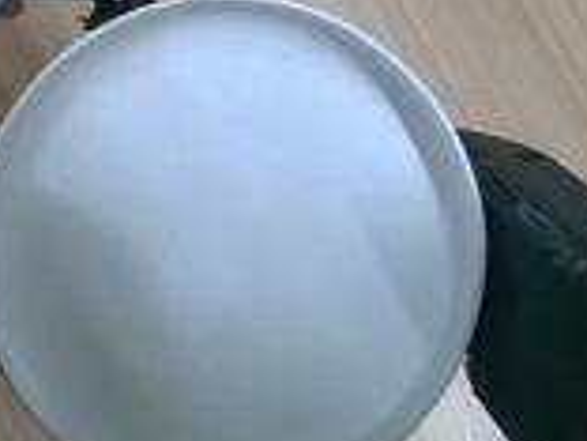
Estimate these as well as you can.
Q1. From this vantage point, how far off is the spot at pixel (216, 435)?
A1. Approximately 87 millimeters.

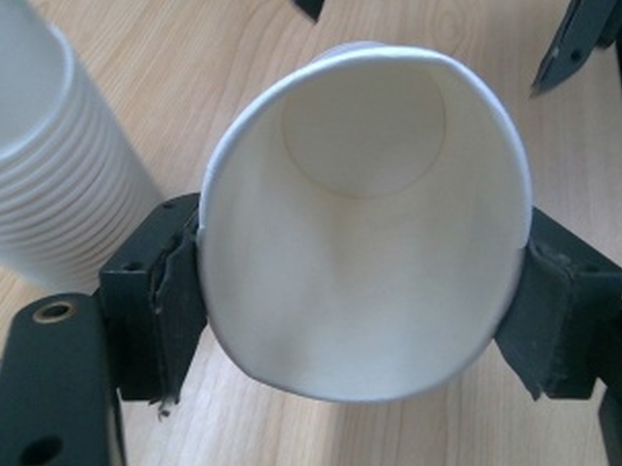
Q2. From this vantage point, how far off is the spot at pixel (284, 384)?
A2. Approximately 93 millimeters.

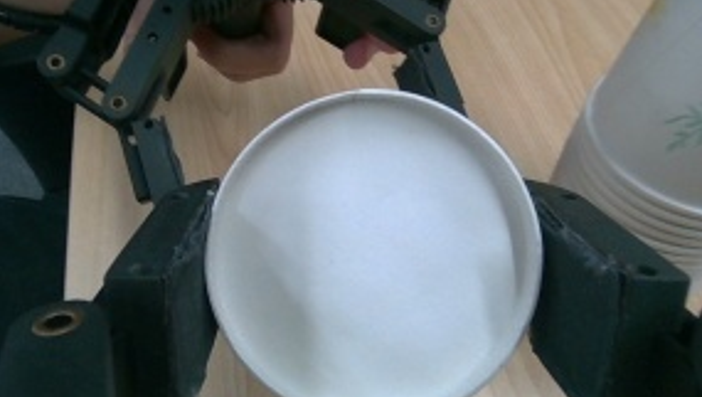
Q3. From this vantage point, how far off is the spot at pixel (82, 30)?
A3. Approximately 161 millimeters.

